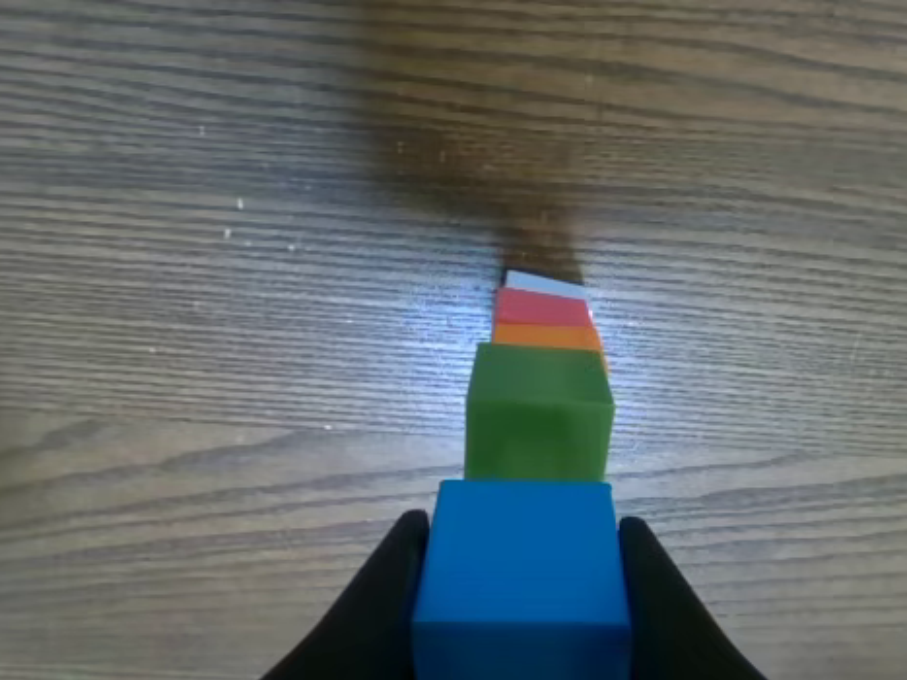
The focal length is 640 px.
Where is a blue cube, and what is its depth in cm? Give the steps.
Position in the image: (519, 624)
Opposite edges: (420, 589), (624, 589)
Apparent span = 624 - 420 = 204 px
True span ≈ 2.4 cm
Distance from the camera = focal length × true span / apparent span = 640 × 2.4 / 204 = 7.5 cm
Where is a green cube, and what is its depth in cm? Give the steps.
Position in the image: (537, 397)
Opposite edges: (466, 411), (612, 415)
Apparent span = √((612 - 466)² + (415 - 411)²) = 146 px
True span ≈ 2.5 cm
Distance from the camera = focal length × true span / apparent span = 640 × 2.5 / 146 = 11.0 cm
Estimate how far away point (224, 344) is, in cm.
21.8
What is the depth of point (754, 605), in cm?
25.9
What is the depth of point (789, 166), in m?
0.20
